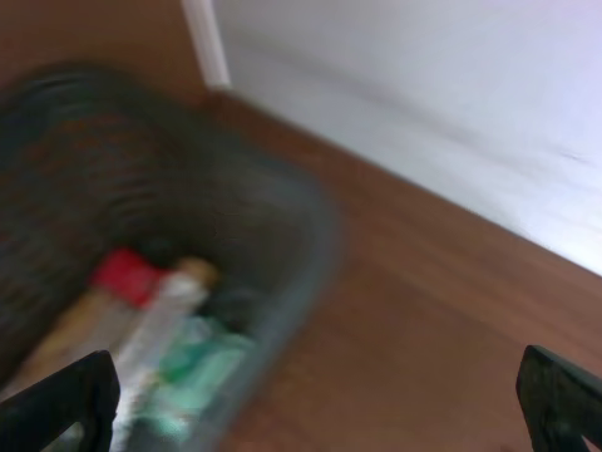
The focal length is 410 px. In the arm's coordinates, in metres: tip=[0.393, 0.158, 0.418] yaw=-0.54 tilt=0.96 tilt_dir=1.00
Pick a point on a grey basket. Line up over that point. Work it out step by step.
Grey basket: pixel (87, 170)
Spot straight below the gripper: (302, 432)
Offset right in the image ≈ -0.219 m
Offset up in the image ≈ 0.222 m
Image right, in the arm's axes = (cos(yaw), sin(yaw)) = (cos(-0.54), sin(-0.54)) = (0.858, -0.514)
Image up, in the arm's axes = (-sin(yaw), cos(yaw)) = (0.514, 0.858)
Move = offset right × image right + offset up × image up = -0.219 × (0.858, -0.514) + 0.222 × (0.514, 0.858) = (-0.074, 0.303) m
New position = tip + move = (0.393, 0.158) + (-0.074, 0.303) = (0.319, 0.461) m
Distance to move = √((-0.074)² + 0.303²) = 0.312 m
Lined up already (within 0.02 m)? 0.312 ≥ 0.02, so no
